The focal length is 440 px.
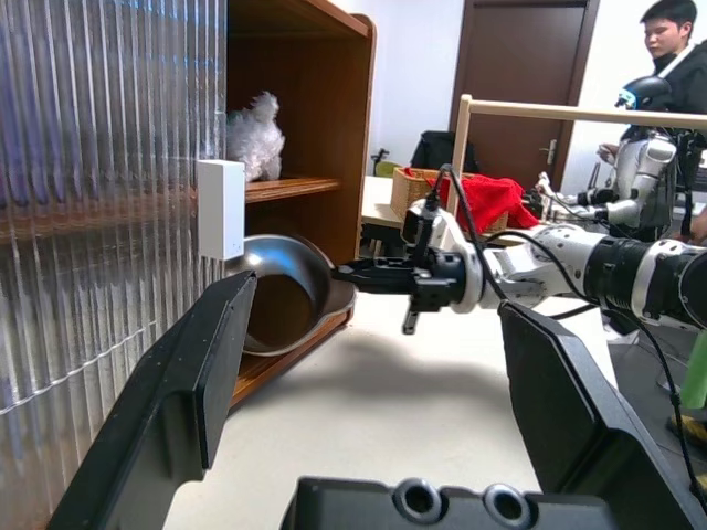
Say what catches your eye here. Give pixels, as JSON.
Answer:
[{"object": "person", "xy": [668, 44]}]

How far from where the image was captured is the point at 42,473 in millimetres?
205

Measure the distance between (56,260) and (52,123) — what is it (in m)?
0.060

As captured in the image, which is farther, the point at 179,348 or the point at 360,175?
the point at 360,175

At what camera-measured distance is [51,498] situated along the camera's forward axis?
20.8cm

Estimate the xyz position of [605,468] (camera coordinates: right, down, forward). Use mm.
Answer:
(41, 33, 70)

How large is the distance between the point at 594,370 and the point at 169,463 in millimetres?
76

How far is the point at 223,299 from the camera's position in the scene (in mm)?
86

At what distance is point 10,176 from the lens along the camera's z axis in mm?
173

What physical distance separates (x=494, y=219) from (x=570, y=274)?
2.175ft

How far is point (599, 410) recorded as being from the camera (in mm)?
70

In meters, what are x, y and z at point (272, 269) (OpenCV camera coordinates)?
(-0.064, 0.004, 0.343)

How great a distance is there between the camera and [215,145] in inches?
10.72

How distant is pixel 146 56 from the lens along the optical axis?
21.8 centimetres

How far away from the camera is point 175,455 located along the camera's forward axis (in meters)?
0.071

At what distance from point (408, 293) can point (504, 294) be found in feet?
0.276

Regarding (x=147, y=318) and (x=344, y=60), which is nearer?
(x=147, y=318)

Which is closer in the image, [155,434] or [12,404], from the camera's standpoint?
[155,434]
